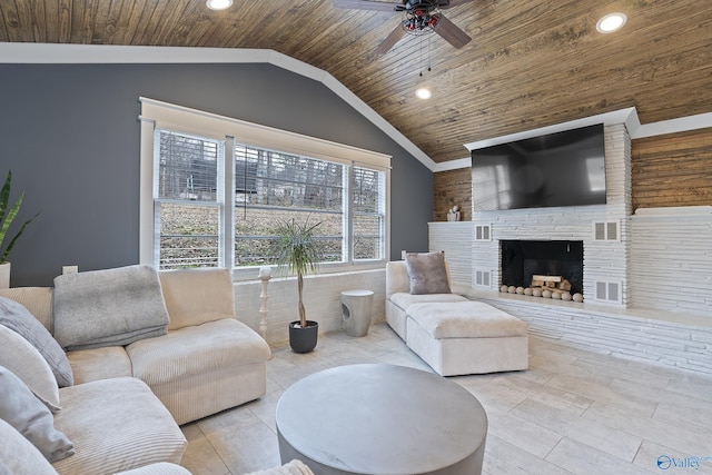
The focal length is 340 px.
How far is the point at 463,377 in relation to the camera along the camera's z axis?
296 cm

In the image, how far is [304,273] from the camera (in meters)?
3.56

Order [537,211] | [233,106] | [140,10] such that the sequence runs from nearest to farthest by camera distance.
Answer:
[140,10], [233,106], [537,211]

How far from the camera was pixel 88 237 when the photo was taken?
2770 mm

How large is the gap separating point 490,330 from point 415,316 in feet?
2.38

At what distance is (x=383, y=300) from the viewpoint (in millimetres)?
4816

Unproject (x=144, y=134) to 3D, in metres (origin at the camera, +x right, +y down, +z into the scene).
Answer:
(-1.89, -0.92, 3.00)

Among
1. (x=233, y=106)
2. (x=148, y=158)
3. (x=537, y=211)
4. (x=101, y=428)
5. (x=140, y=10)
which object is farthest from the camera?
(x=537, y=211)

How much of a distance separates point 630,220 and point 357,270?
3310mm

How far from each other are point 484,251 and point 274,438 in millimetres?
3955

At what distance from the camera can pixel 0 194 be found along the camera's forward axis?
7.82ft

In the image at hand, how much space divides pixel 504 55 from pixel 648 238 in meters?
2.61

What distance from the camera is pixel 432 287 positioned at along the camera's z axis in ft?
13.5

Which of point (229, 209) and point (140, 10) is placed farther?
point (229, 209)

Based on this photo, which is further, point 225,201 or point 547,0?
point 225,201

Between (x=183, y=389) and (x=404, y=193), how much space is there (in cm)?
410

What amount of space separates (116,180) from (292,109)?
6.68 feet

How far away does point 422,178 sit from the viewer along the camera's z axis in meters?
5.68

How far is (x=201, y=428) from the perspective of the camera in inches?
85.4

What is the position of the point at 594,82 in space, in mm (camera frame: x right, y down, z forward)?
(2454, -1590, 3465)

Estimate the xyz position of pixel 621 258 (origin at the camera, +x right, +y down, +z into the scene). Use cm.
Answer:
(301, 24, 382)

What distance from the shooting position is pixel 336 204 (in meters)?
4.56
